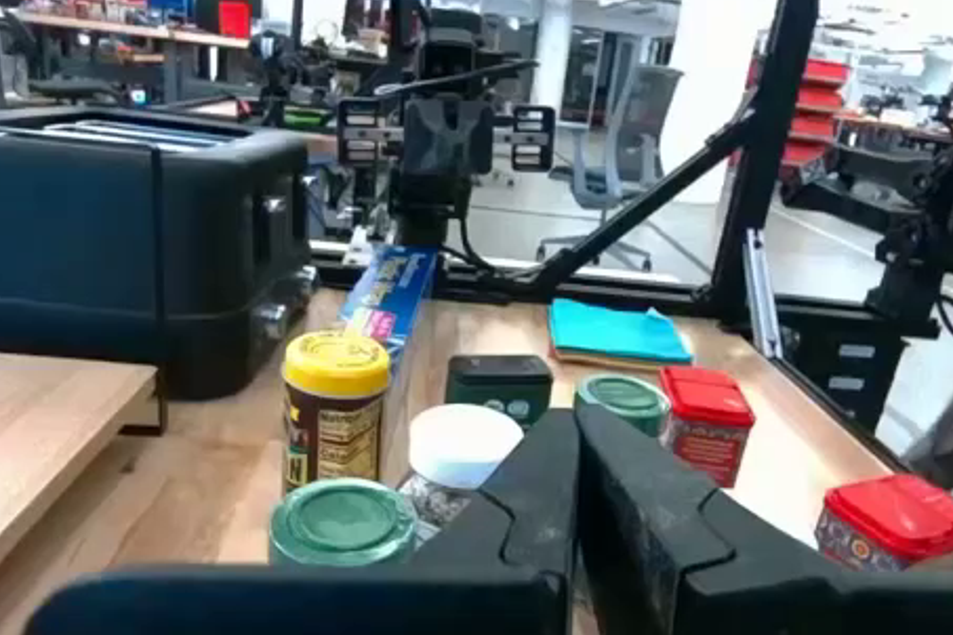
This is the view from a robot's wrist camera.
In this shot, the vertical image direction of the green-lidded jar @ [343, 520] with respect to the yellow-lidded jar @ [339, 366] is down.
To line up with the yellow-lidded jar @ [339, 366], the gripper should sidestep left.
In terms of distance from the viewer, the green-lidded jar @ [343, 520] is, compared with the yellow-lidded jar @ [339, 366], closer.
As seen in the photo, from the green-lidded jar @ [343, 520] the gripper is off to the right.
